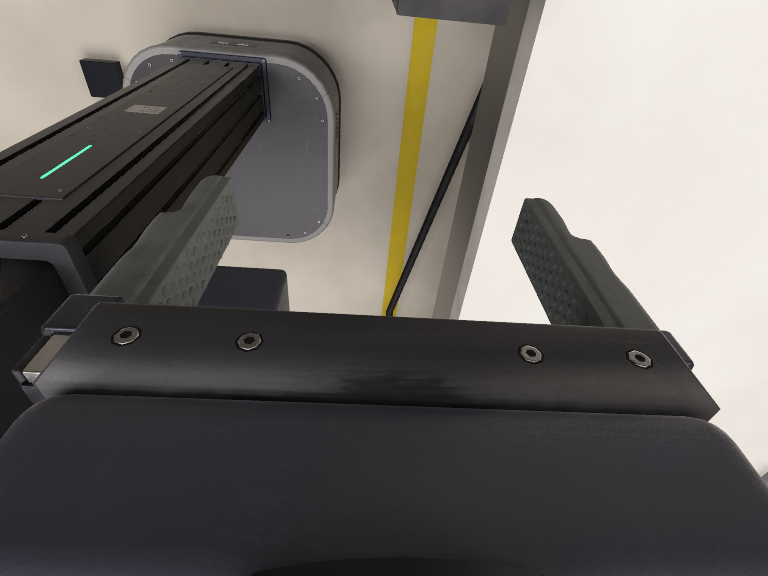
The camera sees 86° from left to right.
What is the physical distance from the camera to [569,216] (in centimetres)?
44.8

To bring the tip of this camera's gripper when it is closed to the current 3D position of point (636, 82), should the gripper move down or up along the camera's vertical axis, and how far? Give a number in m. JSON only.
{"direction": "up", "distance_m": 0.152}

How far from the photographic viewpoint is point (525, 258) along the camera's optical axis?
154mm

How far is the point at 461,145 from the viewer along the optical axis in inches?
48.54

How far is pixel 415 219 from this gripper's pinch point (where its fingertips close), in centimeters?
127.2

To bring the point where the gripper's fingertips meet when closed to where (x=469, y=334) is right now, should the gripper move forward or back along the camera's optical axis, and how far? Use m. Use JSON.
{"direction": "back", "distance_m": 0.084}

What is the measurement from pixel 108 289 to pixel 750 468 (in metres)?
0.13

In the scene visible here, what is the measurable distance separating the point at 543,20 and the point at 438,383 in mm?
374

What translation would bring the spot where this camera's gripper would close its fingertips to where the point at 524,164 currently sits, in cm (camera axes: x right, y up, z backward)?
(14.3, 9.3, -24.9)

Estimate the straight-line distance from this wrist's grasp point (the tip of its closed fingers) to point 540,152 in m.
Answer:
0.30

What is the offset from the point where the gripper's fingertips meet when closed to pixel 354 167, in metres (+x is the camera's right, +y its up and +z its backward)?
(-0.091, 0.350, -1.130)

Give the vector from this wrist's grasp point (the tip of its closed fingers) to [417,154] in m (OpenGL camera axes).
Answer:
(0.105, 0.383, -1.104)

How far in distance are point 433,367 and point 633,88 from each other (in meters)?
0.41

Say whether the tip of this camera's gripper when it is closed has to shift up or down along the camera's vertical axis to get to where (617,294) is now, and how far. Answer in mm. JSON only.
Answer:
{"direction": "down", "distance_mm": 32}

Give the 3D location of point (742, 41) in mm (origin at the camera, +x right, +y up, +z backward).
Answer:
(303, 208, -345)

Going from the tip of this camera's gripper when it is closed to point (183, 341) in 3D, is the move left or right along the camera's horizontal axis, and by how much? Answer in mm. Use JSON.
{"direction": "left", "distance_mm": 33}

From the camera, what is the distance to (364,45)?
1.08 m

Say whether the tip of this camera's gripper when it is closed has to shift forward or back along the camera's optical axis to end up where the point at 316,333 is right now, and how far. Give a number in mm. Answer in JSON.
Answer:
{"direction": "back", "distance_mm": 87}

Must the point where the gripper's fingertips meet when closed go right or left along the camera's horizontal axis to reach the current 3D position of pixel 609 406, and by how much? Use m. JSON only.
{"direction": "right", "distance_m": 0.039}

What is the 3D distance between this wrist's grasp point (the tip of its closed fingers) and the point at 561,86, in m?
0.30
